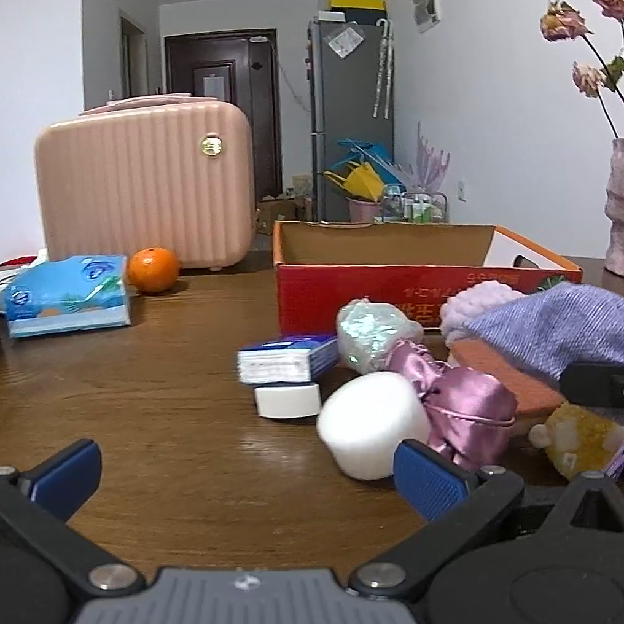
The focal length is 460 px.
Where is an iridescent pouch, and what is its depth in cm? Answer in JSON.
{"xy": [368, 330], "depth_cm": 33.1}
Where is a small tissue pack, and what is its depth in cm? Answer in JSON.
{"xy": [282, 358], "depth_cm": 30.0}
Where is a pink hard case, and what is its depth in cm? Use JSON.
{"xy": [147, 177], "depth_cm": 57.5}
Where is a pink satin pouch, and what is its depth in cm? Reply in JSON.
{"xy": [466, 405], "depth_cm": 23.3}
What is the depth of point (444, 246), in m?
0.60
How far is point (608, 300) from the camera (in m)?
0.15
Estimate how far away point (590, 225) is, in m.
0.96
